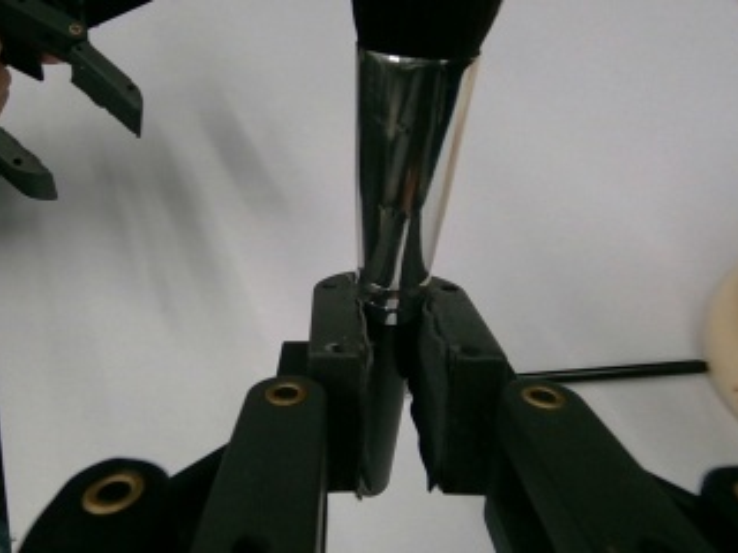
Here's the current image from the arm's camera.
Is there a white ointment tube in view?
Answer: no
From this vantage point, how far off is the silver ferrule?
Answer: About 3.0 inches.
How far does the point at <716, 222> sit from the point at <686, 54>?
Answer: The distance is about 5.0 inches.
